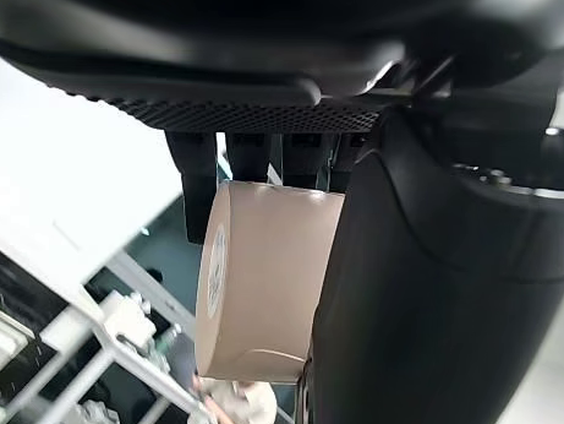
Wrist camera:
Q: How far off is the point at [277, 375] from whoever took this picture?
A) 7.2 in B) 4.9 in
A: B
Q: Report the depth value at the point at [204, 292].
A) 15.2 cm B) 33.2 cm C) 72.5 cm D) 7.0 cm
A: A
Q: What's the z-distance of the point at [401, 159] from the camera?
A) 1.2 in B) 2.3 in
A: B
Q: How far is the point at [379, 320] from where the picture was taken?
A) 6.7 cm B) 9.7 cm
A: A
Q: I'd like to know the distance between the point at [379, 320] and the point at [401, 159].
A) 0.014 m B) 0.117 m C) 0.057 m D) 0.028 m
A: D
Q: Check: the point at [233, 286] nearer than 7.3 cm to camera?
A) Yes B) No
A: B
